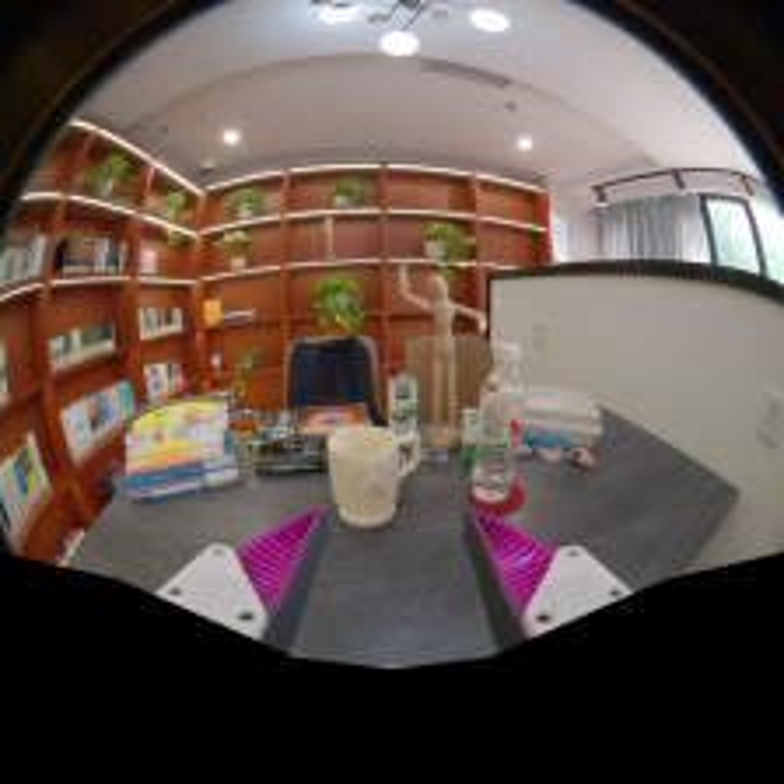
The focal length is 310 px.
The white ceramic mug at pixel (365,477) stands 11 cm high.
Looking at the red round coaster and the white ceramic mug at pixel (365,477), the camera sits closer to the white ceramic mug.
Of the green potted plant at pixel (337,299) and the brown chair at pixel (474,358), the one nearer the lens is the brown chair.
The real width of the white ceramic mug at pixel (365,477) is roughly 9 cm.
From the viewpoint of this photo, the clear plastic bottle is 36 cm away.
